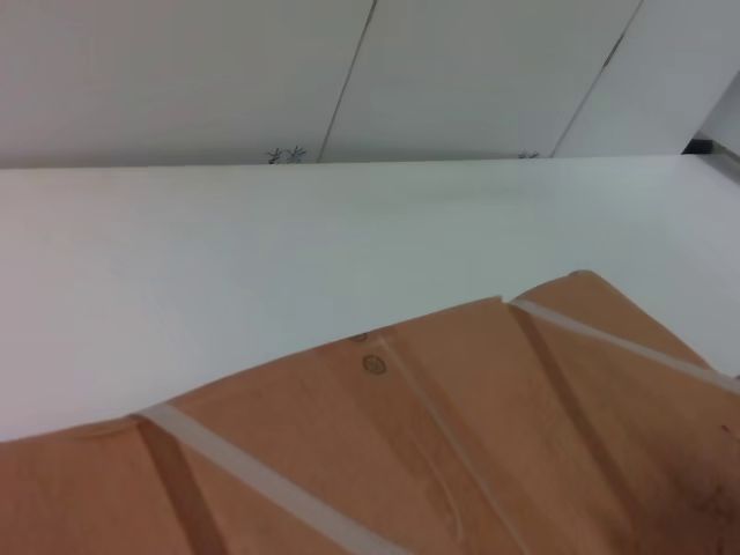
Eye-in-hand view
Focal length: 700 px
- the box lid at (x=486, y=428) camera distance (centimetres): 43
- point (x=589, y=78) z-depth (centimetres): 88
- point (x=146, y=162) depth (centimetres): 63
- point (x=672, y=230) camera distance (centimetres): 89
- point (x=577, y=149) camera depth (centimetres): 98
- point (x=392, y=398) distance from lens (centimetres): 42
